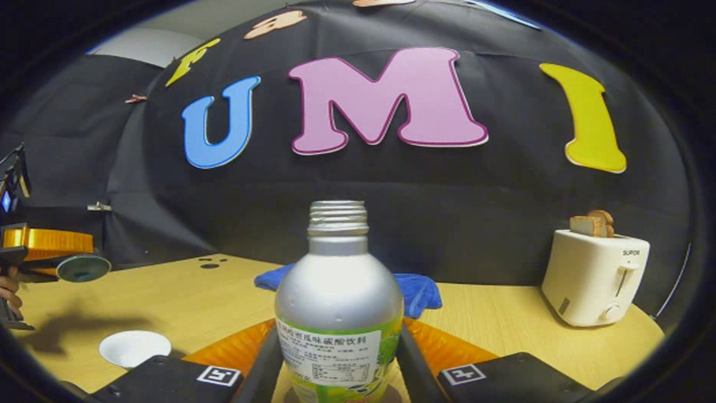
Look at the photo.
Q: Checking: how far is the spot at pixel x=270, y=362 from my camera right now?
a. 8 centimeters b. 13 centimeters
A: a.
Q: Guess how far the spot at pixel x=435, y=154 is from the lens.
a. 41 centimeters b. 77 centimeters
A: a.
Q: At what distance from the camera does the spot at pixel x=425, y=341 appear?
a. 10 centimeters b. 5 centimeters
A: a.
Q: The spot at pixel x=347, y=179 vs the spot at pixel x=497, y=353: is the first one nearer the camera?
a. No b. Yes
A: a.
Q: What's the camera's distance to the spot at pixel x=199, y=259?
a. 14 centimeters b. 29 centimeters c. 7 centimeters d. 60 centimeters
A: d.
Q: Straight-line distance, the spot at pixel x=199, y=259 to the spot at pixel x=497, y=353?
a. 81 centimeters b. 42 centimeters
A: a.
Q: What depth does the camera see the spot at pixel x=199, y=328 at?
a. 32 centimeters b. 21 centimeters c. 14 centimeters
A: b.
